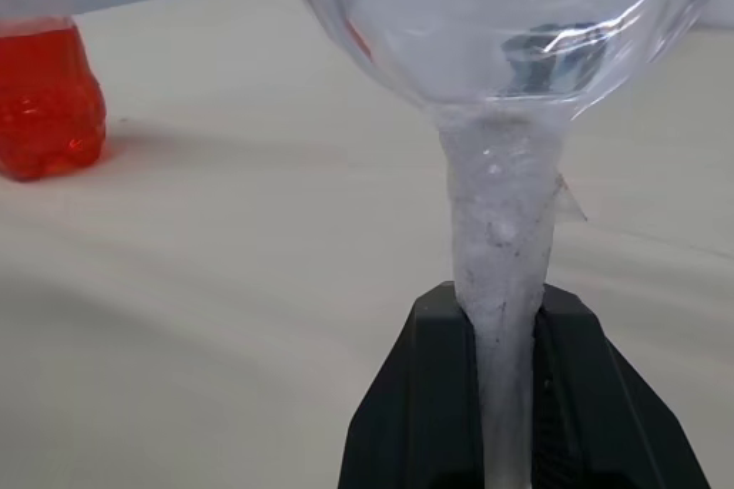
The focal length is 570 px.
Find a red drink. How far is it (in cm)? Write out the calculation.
Pixel: (39, 117)
Opposite edges: (44, 17), (44, 177)
Size in pixels = 177 - 17 = 160 px
Actual size ≈ 8.5 cm
Distance = focal length · actual size / size in pixels = 570 · 8.5 / 160 = 30.3 cm
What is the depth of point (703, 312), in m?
0.20
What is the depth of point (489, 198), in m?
0.08
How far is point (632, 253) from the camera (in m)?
0.24
